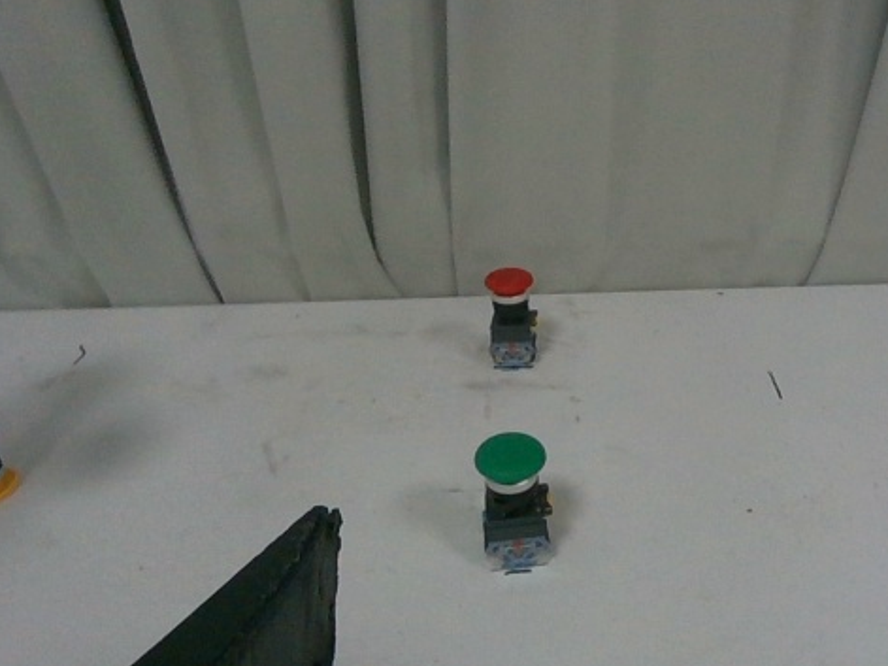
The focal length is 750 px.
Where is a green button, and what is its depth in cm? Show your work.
Position in the image: (509, 459)
Edges: (476, 458), (545, 458)
Span in pixels = 545 − 476 = 69 px
Physical span ≈ 3.6 cm
Distance = focal length × physical span / span in pixels = 750 × 3.6 / 69 = 39.1 cm
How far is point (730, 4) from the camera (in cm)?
55.1
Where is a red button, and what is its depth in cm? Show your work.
Position in the image: (506, 283)
Edges: (485, 283), (532, 283)
Span in pixels = 532 − 485 = 47 px
Physical span ≈ 3.6 cm
Distance = focal length × physical span / span in pixels = 750 × 3.6 / 47 = 57.4 cm
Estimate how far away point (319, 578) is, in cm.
9.2
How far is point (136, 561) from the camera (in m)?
0.44
